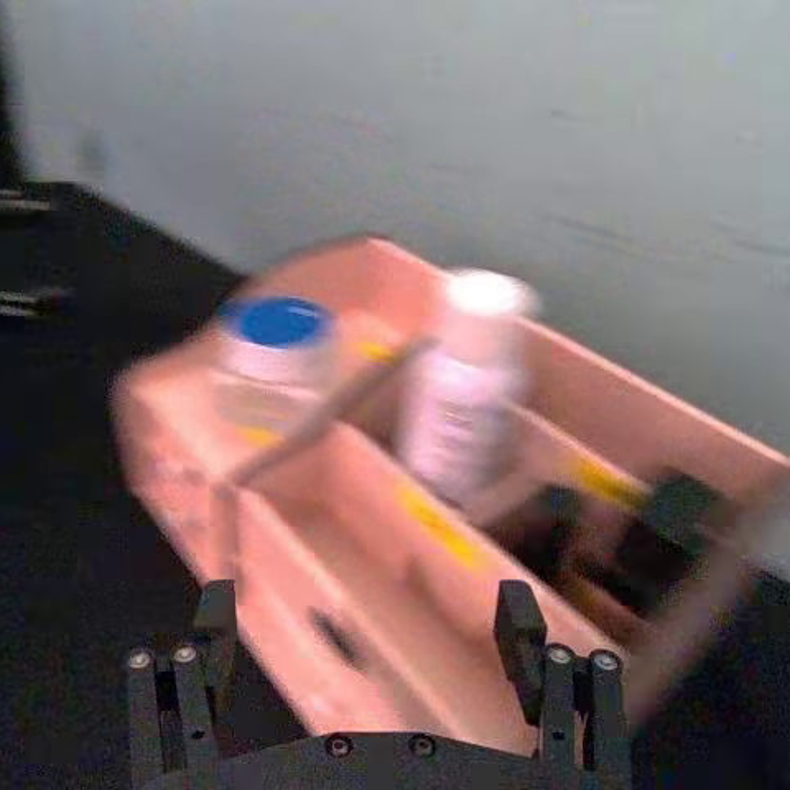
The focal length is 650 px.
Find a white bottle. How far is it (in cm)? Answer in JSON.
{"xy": [466, 382], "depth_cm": 25.9}
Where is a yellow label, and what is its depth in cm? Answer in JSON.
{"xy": [415, 502], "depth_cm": 28.6}
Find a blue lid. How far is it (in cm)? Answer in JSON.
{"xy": [280, 321], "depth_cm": 32.6}
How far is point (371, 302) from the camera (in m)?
0.452
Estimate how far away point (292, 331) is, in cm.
32.0
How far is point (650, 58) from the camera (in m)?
0.334
